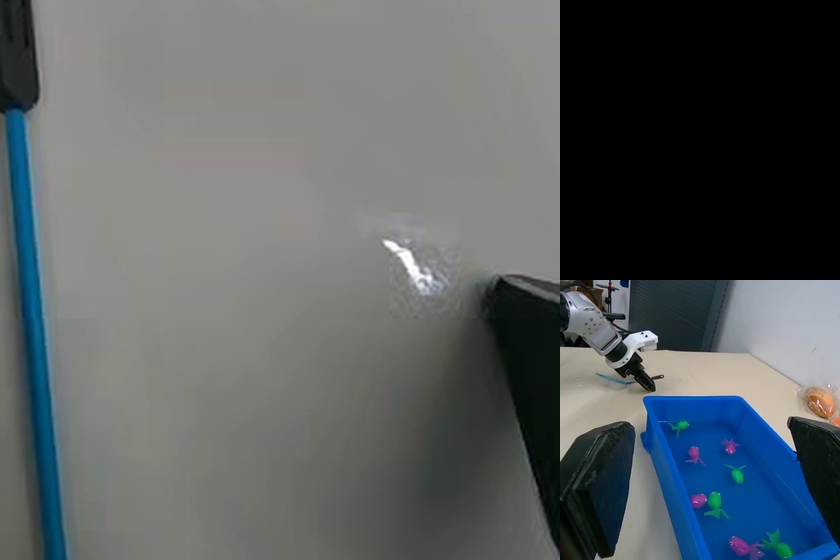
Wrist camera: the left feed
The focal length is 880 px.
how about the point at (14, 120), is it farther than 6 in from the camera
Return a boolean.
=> False
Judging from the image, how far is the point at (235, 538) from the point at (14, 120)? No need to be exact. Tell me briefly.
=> About 2 in.
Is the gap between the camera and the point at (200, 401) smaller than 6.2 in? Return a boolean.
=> True
